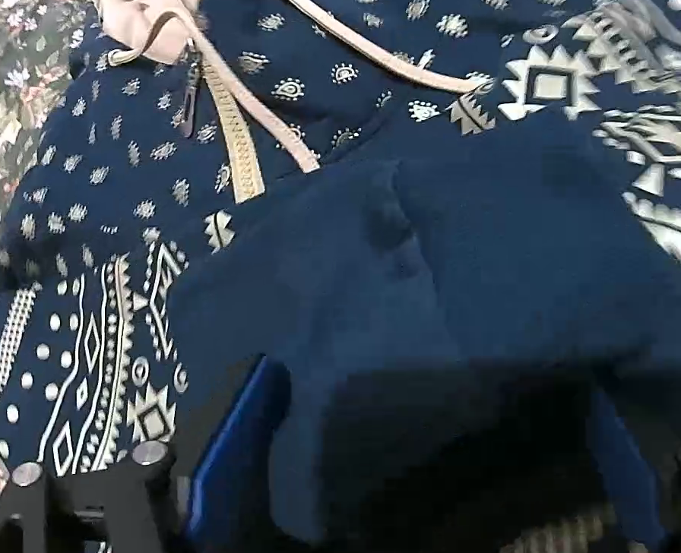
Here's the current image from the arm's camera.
**Please report the distance between the lens and point (239,112). Round it.**
0.19m

**Tell me the distance between point (26,267) and point (99,397). Round it.**
0.09m

**How far away does point (612,67) sit from the point where this was shot? Round it.**
0.13m

**From where the camera sits, does point (99,397) lie nearer than point (495,112)?**
no

**How far do you reckon point (113,327) is from point (495,112)? Round it.**
0.20m

